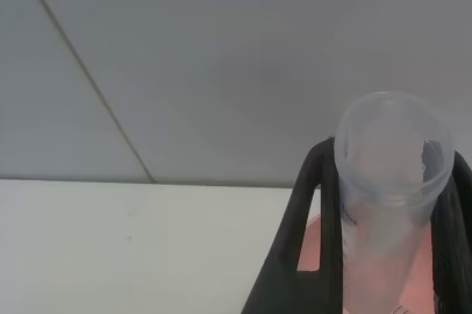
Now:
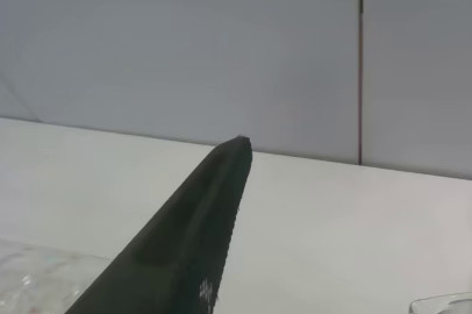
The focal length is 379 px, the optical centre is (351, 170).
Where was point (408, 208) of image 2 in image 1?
[193, 228]
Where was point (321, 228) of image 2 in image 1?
[84, 265]
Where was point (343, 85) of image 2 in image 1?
[80, 98]
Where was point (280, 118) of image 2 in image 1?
[32, 139]
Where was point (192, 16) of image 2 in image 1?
out of view
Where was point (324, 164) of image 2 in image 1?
[108, 186]
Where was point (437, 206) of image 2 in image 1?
[227, 222]
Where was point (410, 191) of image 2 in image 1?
[201, 207]
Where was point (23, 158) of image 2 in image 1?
out of view
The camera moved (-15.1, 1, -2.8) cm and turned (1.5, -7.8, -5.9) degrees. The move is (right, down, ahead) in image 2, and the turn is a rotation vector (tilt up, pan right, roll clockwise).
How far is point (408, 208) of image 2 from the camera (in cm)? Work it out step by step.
Same point in image 1: (193, 228)
Lens distortion: small
With the camera's turn undone = (193, 228) rotated by (-1.5, 7.8, 5.9) degrees = (245, 222)
Shift in x = 245 − 408 = -163 px
Pixels from centre = 245 − 351 = -106 px
Depth = (focal length × move right − pixels from centre × move ahead) / shift = (379 × (-15.1) − (-106) × (-2.8)) / (-163) = (-5722.9 − 296.8) / (-163) = -6019.7 / (-163) = 36.9 cm
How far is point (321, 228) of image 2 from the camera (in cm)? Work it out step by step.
Same point in image 1: (84, 265)
Lens distortion: small
With the camera's turn undone = (84, 265) rotated by (-1.5, 7.8, 5.9) degrees = (146, 244)
Shift in x = 146 − 321 = -175 px
Pixels from centre = 146 − 351 = -205 px
Depth = (focal length × move right − pixels from centre × move ahead) / shift = (379 × (-15.1) − (-205) × (-2.8)) / (-175) = (-5722.9 − 574) / (-175) = -6296.9 / (-175) = 36.0 cm
